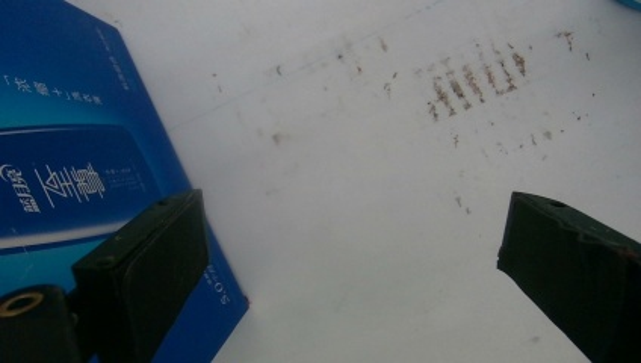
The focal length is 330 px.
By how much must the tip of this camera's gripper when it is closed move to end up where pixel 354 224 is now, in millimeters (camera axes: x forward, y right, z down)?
(141, 16, 25)

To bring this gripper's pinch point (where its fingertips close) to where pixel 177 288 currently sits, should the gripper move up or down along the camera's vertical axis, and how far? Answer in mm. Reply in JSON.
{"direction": "down", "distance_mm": 19}

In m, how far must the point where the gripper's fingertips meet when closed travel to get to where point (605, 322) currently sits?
0.07

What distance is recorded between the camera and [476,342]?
0.26 meters

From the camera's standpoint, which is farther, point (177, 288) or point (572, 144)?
point (572, 144)

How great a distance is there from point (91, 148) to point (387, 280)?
0.22 metres

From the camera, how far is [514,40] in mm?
227

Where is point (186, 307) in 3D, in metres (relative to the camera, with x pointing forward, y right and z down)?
(0.200, -0.082, 0.077)

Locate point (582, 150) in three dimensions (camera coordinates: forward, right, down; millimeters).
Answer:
(232, 186, -23)

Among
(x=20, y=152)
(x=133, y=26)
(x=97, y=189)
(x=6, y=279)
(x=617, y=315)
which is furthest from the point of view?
(x=133, y=26)

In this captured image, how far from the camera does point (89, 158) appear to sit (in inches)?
6.86

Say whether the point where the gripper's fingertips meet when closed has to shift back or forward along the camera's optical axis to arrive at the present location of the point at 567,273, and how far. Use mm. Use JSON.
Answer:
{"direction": "back", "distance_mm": 41}

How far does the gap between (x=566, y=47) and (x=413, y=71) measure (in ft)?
0.34

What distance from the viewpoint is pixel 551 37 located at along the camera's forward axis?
0.22 m

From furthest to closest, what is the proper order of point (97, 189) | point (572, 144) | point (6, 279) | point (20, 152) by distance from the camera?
point (572, 144) → point (97, 189) → point (20, 152) → point (6, 279)

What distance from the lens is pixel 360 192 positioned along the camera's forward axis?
0.25m

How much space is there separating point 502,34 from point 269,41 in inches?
6.53

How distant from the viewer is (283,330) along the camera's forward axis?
27.2cm

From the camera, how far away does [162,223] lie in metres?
0.08

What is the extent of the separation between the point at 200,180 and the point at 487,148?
0.22 m

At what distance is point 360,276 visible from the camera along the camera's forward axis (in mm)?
260

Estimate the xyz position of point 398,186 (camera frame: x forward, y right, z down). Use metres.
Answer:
(0.248, 0.058, 0.003)

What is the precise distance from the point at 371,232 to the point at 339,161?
6.0cm

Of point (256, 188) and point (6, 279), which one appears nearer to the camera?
point (6, 279)

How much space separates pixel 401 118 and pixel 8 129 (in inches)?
8.64

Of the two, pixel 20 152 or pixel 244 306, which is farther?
pixel 244 306

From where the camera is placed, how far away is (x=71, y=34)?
7.93 inches
